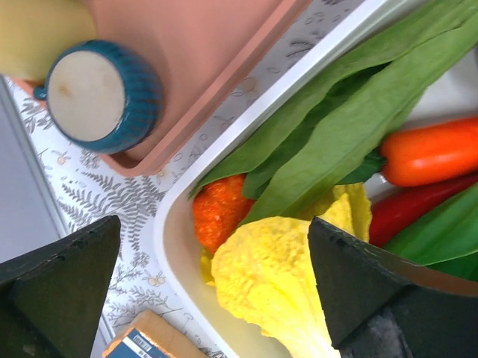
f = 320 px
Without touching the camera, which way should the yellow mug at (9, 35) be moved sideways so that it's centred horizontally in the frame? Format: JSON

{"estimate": "right"}

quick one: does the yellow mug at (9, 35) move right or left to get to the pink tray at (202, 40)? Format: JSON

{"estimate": "right"}

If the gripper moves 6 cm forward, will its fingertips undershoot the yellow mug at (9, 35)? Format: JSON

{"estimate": true}

